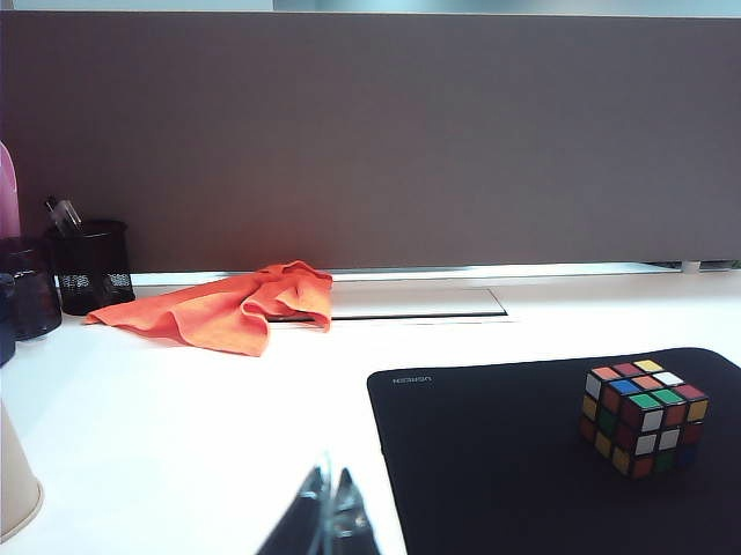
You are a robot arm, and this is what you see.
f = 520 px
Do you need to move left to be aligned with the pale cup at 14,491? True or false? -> True.
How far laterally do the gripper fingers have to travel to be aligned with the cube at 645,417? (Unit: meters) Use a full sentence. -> The lateral move that lines the hand up with the cube at 645,417 is 0.182 meters right.
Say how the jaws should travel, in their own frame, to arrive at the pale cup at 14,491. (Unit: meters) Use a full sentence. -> The TCP reaches the pale cup at 14,491 after a tool-frame translation of 0.221 meters left, 0.196 meters down and 0.155 meters forward.
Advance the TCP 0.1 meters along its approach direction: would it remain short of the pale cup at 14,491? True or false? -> True.
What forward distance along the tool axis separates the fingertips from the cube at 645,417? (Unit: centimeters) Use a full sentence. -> For the fingertips to be even with the cube at 645,417, the arm must advance 19.7 centimeters.
